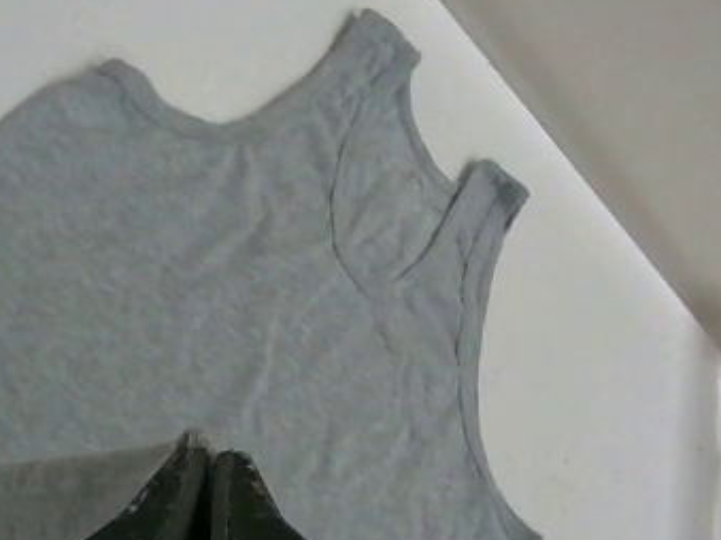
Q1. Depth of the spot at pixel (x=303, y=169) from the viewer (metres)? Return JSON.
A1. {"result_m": 0.494}

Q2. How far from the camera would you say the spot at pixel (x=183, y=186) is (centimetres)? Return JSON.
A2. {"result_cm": 42.1}

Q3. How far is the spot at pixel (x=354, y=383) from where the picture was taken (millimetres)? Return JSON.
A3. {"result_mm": 475}

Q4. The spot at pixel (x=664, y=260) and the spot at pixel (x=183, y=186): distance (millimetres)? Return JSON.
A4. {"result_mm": 577}

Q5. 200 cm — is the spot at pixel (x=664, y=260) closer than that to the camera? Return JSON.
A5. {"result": true}

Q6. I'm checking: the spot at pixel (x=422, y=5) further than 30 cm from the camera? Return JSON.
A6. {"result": true}

